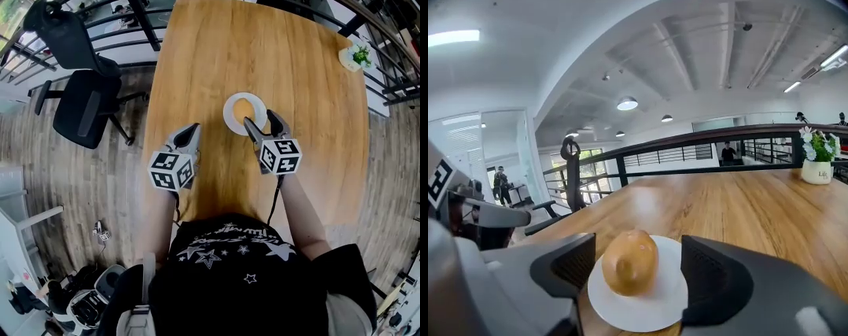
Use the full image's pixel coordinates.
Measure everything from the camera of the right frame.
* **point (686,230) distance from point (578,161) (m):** 0.76
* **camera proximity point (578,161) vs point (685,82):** point (578,161)
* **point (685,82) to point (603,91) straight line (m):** 3.18
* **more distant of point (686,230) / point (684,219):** point (684,219)
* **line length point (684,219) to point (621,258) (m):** 0.19
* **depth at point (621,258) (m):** 0.11
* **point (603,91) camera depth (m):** 3.78
